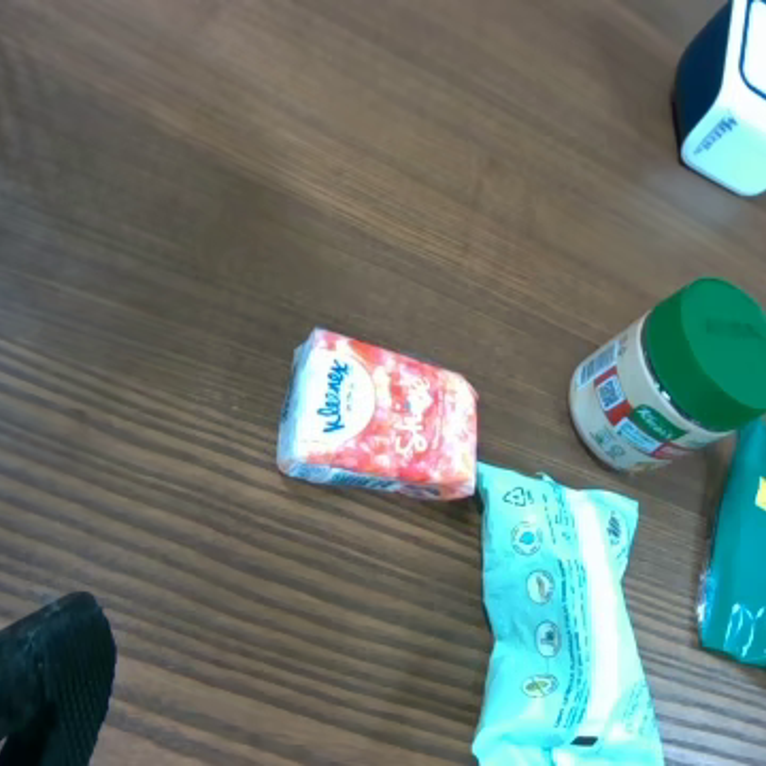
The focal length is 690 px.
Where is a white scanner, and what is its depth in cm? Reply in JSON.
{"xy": [750, 92], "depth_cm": 48.5}
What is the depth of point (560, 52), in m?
0.506
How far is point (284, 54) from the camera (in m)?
0.364
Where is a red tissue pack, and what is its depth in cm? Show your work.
Location: (379, 415)
Edge pixels: (287, 399), (477, 437)
Apparent size = √((477 − 287)² + (437 − 399)²) = 194 px
Real size ≈ 7.4 cm
Depth = focal length × real size / apparent size = 690 × 7.4 / 194 = 26.3 cm
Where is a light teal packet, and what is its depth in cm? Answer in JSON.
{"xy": [558, 620], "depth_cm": 24.9}
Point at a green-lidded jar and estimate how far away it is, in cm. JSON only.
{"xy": [681, 379], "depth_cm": 28.7}
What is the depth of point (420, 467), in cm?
25.9
